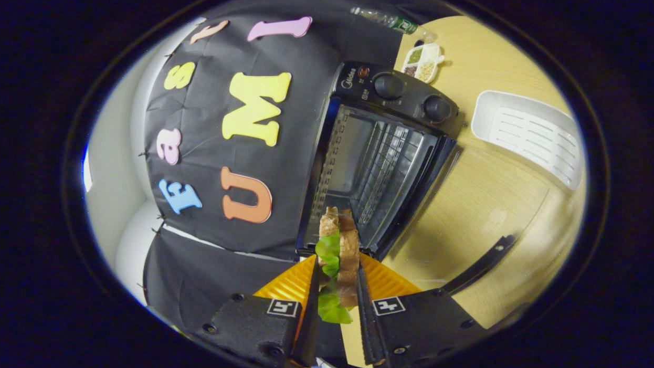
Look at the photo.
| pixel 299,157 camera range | 26.1 in |
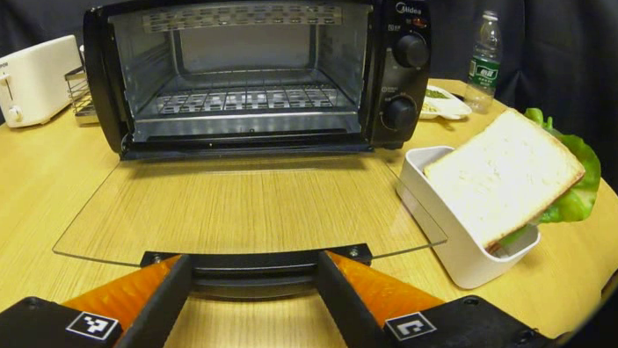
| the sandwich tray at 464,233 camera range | 7.0 in |
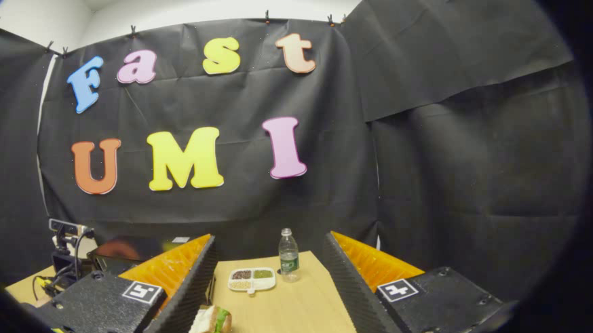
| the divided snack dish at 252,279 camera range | 25.7 in |
